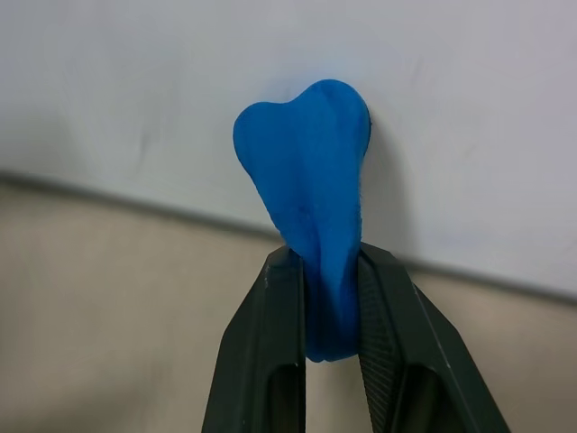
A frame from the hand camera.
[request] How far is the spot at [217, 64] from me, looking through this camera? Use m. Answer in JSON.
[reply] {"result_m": 0.101}
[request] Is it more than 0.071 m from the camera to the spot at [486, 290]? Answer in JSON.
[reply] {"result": true}
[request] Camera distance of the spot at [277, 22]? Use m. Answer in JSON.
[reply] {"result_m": 0.091}
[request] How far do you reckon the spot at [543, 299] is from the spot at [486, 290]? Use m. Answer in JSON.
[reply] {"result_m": 0.021}
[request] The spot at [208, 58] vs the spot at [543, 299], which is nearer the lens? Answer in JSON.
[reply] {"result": "spot at [208, 58]"}
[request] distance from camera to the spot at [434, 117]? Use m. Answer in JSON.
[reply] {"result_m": 0.098}
